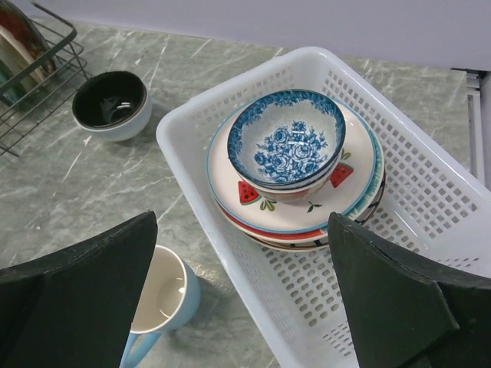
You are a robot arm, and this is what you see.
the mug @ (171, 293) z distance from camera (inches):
14.8
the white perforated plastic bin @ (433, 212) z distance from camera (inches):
14.0
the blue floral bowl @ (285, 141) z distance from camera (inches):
13.8
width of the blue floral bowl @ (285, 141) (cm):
11.8
